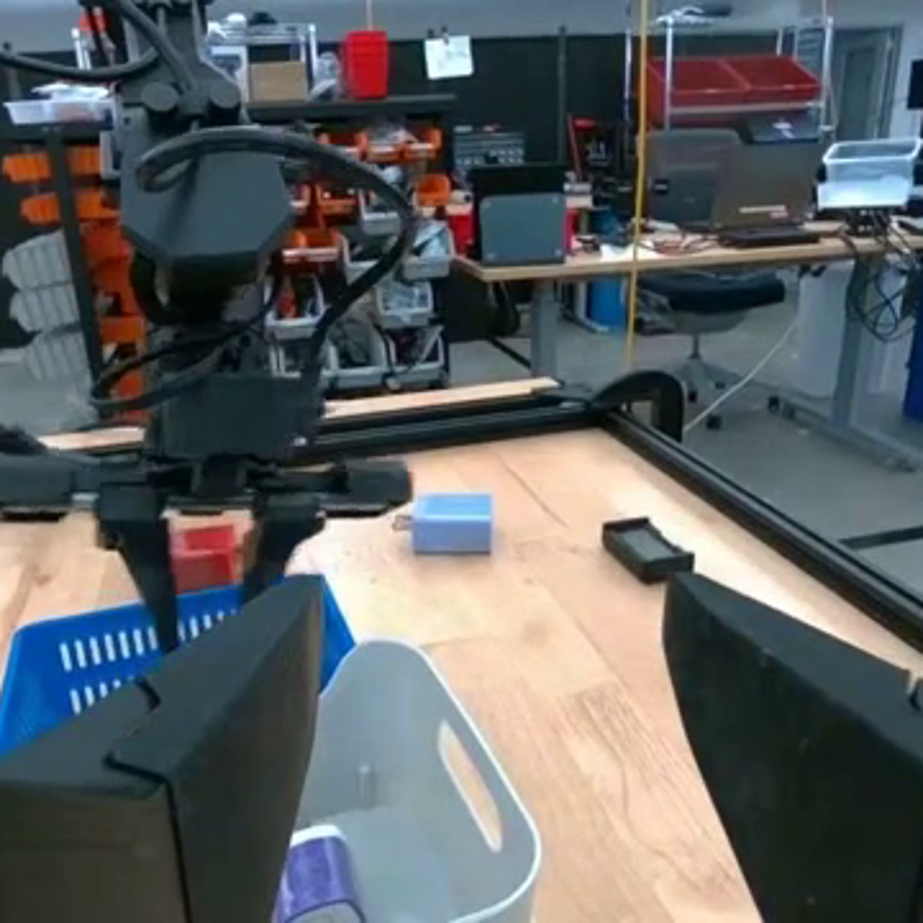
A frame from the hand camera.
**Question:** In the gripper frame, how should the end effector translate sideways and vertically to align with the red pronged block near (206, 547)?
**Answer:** Left: 14.3 cm / down: 17.8 cm

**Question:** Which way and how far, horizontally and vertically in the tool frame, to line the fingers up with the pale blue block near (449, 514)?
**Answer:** Right: 1.5 cm / down: 16.9 cm

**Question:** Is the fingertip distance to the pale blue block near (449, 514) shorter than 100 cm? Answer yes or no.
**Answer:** Yes

